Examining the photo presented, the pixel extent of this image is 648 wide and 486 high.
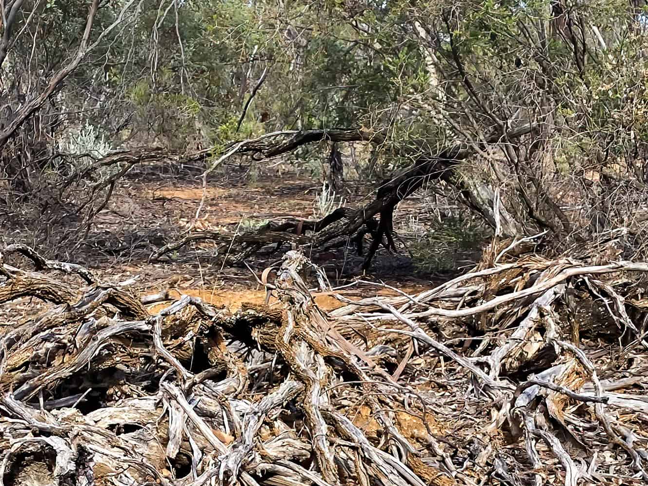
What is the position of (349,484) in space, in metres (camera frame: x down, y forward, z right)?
(0.80, 3.28, 0.08)

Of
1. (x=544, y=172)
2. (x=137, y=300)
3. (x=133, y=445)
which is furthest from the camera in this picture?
(x=544, y=172)

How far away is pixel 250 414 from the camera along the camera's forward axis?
10.6ft

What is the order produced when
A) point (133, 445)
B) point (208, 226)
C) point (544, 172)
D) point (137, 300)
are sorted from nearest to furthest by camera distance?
point (133, 445)
point (137, 300)
point (544, 172)
point (208, 226)

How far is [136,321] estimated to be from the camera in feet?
12.0

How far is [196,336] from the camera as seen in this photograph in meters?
3.85

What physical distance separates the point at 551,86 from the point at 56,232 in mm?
5537

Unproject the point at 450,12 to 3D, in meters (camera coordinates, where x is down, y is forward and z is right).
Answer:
(-1.55, 7.03, 0.84)

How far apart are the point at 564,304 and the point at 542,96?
1975 mm

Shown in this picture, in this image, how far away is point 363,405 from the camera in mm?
3580

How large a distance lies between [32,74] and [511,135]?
291 inches

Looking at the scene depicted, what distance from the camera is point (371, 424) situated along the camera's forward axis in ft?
12.2

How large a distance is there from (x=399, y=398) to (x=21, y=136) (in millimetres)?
9333

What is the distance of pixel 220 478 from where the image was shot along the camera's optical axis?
2.88m

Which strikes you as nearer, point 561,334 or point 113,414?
point 113,414

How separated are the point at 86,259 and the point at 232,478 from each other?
666 cm

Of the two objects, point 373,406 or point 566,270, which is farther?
point 566,270

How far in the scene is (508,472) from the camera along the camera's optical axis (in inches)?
148

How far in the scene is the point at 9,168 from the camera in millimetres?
11964

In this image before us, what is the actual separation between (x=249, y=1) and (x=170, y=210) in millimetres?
4750

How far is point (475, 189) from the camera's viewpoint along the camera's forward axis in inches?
319

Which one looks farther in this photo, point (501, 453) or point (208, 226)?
point (208, 226)

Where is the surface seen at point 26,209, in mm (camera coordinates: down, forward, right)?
(-375, 10903, -3313)
